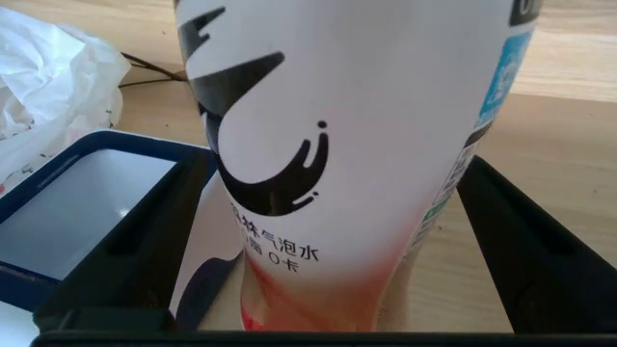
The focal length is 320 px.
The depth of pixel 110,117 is 0.281 metres.
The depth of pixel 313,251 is 0.068 metres.
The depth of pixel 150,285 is 0.077 metres.
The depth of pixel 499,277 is 0.093 metres.
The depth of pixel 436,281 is 0.184 metres.
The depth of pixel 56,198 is 0.149 metres.
